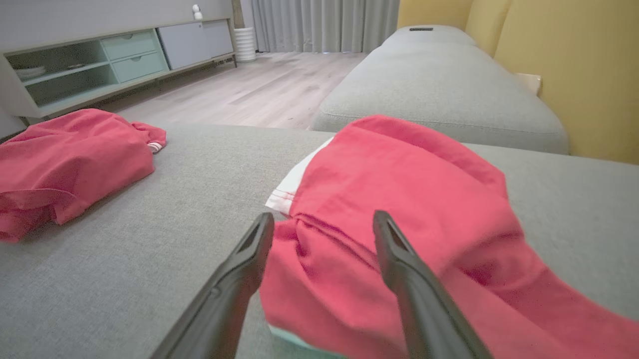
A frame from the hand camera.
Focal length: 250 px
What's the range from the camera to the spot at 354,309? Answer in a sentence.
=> Along the camera's viewing axis, the spot at 354,309 is 11.4 centimetres out.
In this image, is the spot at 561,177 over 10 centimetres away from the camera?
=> Yep
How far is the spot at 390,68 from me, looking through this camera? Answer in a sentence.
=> Measured from the camera, the spot at 390,68 is 74.9 centimetres away.
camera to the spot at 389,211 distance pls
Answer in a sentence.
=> As far as I can tell, the spot at 389,211 is 13.5 centimetres from the camera.
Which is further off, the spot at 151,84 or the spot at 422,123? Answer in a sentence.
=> Of the two, the spot at 151,84 and the spot at 422,123, the farther is the spot at 151,84.
